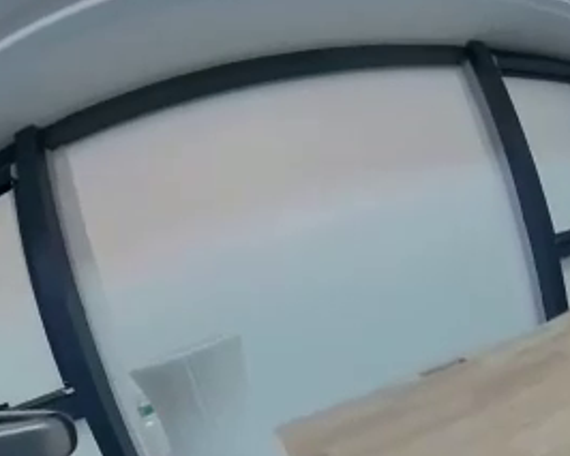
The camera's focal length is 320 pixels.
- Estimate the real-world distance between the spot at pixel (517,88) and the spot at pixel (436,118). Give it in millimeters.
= 503
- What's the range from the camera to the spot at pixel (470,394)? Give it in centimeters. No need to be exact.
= 44
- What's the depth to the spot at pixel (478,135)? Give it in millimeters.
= 1217
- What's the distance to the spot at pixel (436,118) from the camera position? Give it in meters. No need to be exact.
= 1.21
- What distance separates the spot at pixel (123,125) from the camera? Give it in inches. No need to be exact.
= 44
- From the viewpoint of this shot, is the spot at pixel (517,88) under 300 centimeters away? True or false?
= True.
